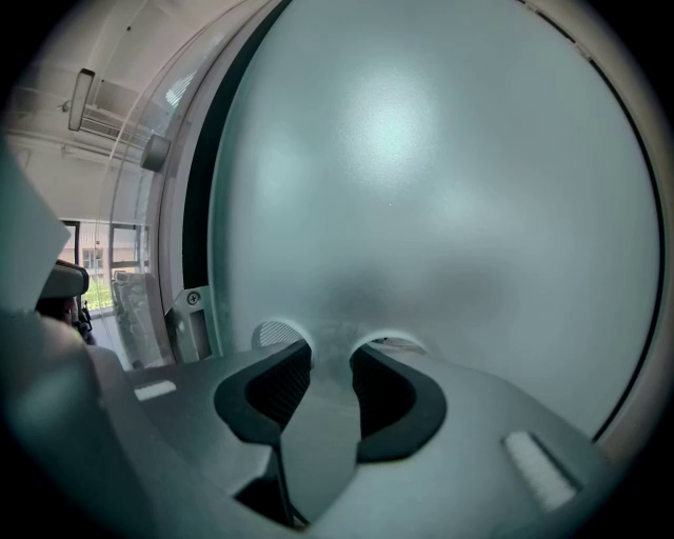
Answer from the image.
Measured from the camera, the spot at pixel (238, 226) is 12 cm away.
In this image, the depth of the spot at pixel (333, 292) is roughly 12 cm.
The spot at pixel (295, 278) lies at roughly 12 cm from the camera.
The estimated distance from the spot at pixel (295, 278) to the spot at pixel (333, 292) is 3 cm.
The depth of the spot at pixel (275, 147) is 11 cm.
